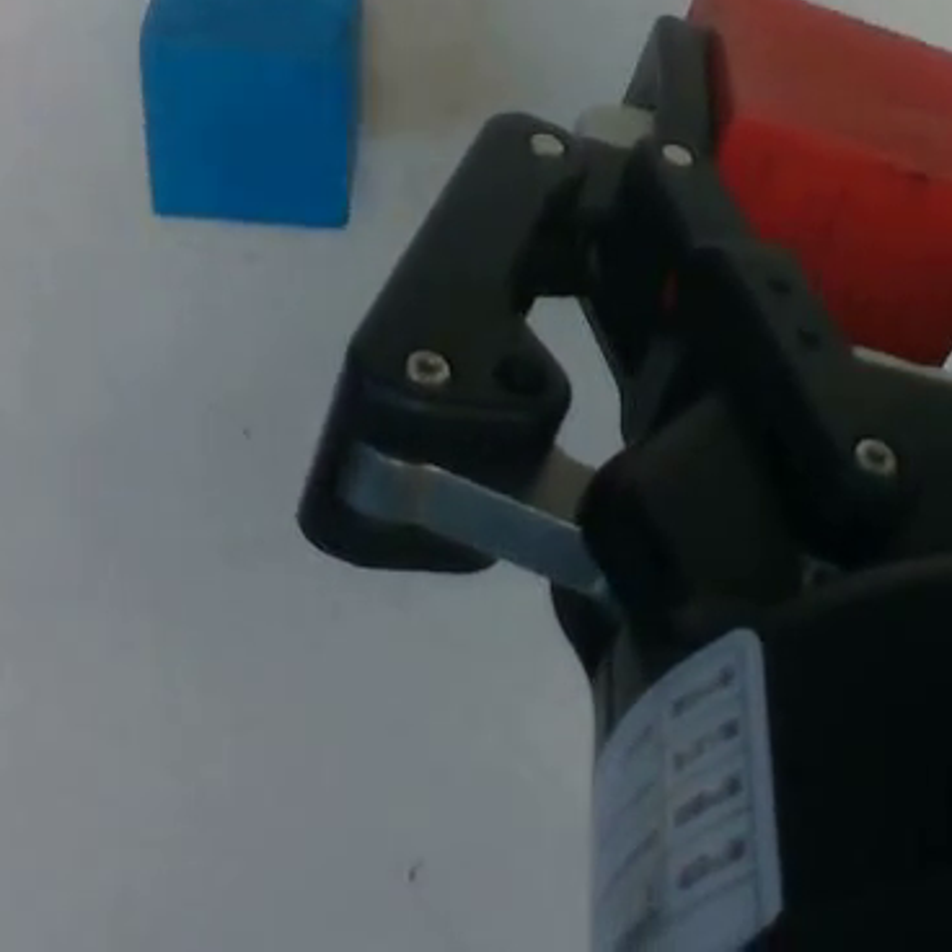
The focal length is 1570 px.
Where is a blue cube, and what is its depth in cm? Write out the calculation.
Pixel: (254, 91)
Edges: (141, 82), (361, 100)
Apparent size = sqrt((361 - 141)**2 + (100 - 82)**2) = 221 px
True size ~ 5.2 cm
Distance from the camera = focal length * true size / apparent size = 1570 * 5.2 / 221 = 36.9 cm
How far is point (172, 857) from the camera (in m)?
0.643
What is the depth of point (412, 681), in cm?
58.8
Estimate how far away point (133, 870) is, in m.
0.646
